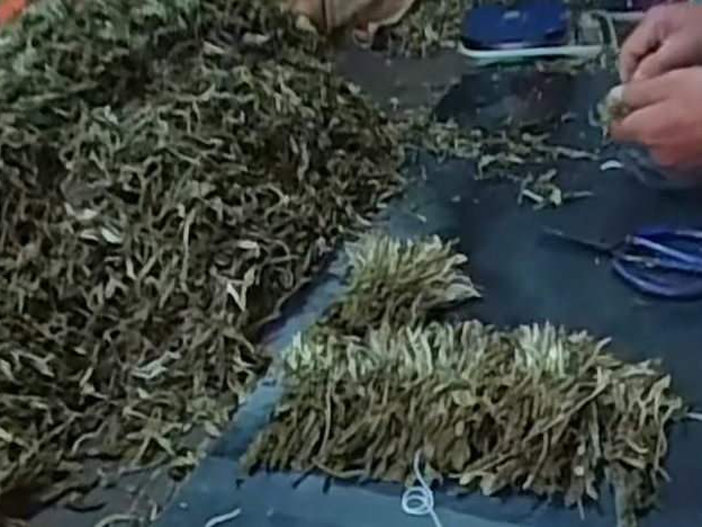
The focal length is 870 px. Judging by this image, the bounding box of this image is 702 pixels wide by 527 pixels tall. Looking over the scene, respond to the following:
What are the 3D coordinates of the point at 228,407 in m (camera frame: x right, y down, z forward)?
(-0.086, 0.102, 0.621)

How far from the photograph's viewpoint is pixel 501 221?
79.2cm

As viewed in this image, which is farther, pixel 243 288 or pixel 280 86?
pixel 280 86

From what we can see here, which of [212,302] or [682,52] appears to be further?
[682,52]

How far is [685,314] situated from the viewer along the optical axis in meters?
0.63

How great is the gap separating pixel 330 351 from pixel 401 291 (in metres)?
0.08

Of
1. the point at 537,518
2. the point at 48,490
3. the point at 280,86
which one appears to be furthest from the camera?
the point at 280,86

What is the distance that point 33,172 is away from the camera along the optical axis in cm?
65.7

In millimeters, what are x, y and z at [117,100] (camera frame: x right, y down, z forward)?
(-199, -139, 752)

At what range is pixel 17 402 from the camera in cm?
60.3

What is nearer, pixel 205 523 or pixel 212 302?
pixel 205 523

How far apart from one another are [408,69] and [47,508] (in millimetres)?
797

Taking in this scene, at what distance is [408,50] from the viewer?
125.5 centimetres

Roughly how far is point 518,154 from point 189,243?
363 millimetres

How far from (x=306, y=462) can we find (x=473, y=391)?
0.11m

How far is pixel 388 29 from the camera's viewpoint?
50.10 inches

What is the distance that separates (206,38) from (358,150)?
0.592 ft

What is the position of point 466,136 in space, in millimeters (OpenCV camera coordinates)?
(122, -133, 919)

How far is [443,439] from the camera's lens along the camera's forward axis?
1.735ft

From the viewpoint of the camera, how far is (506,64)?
1128 mm

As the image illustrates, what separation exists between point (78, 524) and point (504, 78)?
762mm

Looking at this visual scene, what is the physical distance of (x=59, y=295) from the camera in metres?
0.66

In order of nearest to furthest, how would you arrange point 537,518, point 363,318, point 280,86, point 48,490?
1. point 537,518
2. point 48,490
3. point 363,318
4. point 280,86
